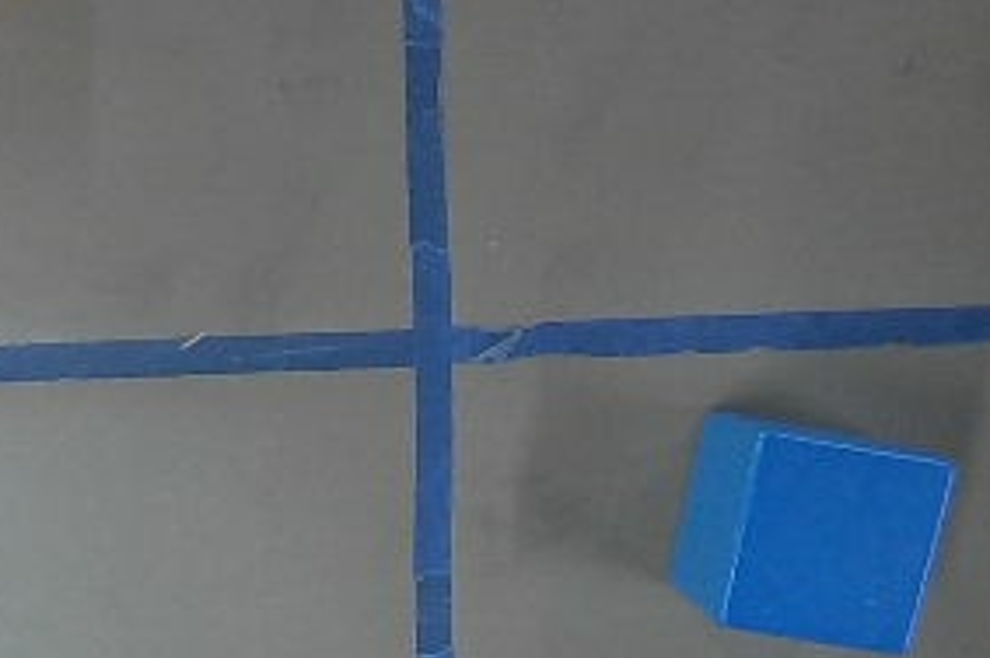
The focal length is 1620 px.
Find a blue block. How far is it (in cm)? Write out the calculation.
Position in the image: (809, 530)
Endpoints: (688, 508), (931, 562)
Apparent span = √((931 - 688)² + (562 - 508)²) = 249 px
Physical span ≈ 6.1 cm
Distance = focal length × physical span / apparent span = 1620 × 6.1 / 249 = 39.7 cm
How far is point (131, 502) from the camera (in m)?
0.439
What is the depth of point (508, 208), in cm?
42.4
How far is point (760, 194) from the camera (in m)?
0.424
